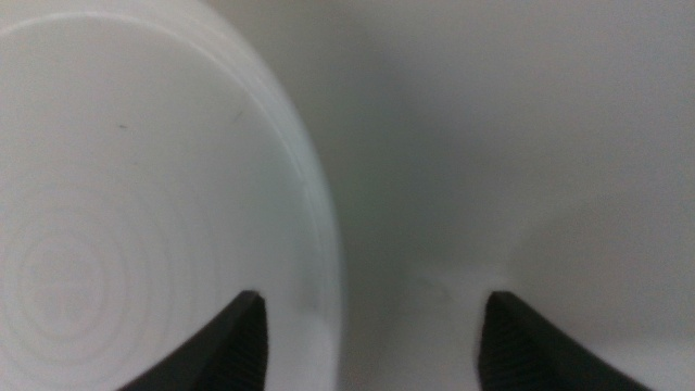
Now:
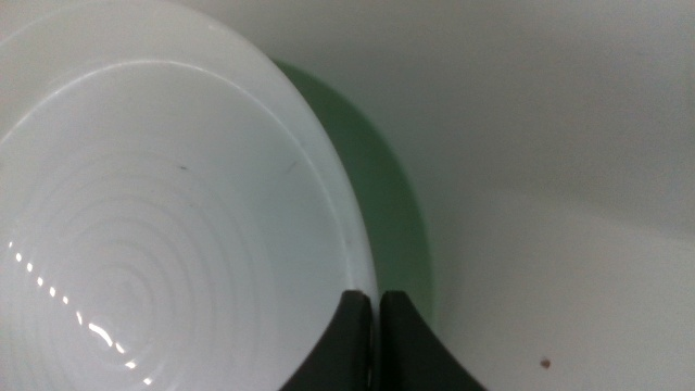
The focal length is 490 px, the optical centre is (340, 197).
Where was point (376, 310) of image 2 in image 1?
on the gripper
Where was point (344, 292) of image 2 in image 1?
on the gripper
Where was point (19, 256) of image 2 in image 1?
out of view
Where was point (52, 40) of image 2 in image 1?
out of view
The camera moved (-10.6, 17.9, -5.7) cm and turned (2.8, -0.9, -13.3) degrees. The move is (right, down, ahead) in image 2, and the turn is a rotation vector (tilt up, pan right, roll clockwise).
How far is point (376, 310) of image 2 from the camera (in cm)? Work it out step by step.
Match in image 1: it moves with the camera, so can't triangulate
Estimated depth ≈ 13.8 cm
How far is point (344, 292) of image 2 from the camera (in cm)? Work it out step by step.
Match in image 1: it moves with the camera, so can't triangulate
Estimated depth ≈ 11.6 cm
